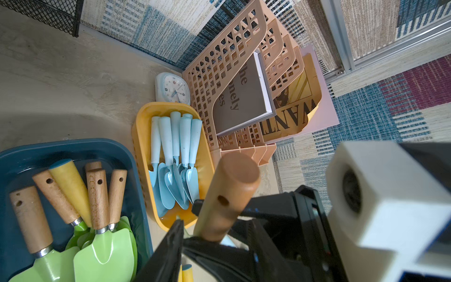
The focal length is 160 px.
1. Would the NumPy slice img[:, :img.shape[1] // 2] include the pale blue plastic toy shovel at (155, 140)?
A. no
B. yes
B
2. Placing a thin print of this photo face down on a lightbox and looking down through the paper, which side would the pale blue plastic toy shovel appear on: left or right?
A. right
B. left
A
